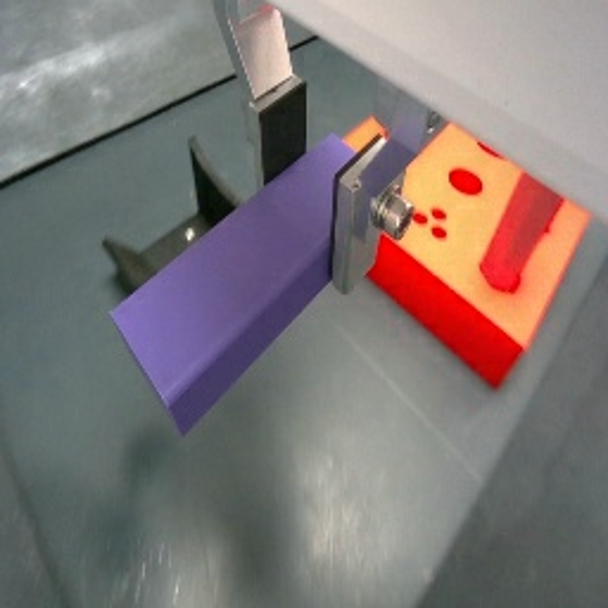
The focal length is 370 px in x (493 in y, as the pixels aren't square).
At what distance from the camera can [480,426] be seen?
30.2cm

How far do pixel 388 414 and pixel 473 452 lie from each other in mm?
69

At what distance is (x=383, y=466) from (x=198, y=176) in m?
0.262

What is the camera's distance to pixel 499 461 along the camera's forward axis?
278mm

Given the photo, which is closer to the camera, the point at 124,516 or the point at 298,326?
the point at 124,516

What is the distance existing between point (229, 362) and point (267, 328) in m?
0.017

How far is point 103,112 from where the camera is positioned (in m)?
0.458

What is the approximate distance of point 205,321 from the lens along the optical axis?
0.123 meters

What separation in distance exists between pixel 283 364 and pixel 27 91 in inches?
15.09

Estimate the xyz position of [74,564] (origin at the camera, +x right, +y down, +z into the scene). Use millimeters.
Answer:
(-145, 127, 239)

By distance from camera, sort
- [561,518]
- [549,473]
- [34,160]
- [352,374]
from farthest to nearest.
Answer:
[34,160] > [352,374] > [549,473] > [561,518]

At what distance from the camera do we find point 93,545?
24.5 centimetres

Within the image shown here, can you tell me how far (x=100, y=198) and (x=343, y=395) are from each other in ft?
1.030

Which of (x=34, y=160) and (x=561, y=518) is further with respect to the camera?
(x=34, y=160)

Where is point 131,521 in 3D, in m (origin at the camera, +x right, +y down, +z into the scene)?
(-0.114, 0.113, 0.253)

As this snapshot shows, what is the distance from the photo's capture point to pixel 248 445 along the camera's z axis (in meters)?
0.284

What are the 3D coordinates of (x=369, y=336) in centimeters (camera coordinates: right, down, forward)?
(6.6, 2.2, 34.0)

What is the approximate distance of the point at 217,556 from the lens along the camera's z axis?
0.805ft

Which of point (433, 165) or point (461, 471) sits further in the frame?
point (433, 165)

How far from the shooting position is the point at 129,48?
47.7 centimetres

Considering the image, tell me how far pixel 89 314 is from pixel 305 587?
254 mm

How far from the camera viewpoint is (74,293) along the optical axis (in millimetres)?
347

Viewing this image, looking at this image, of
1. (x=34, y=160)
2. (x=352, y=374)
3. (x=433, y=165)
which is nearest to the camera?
(x=352, y=374)
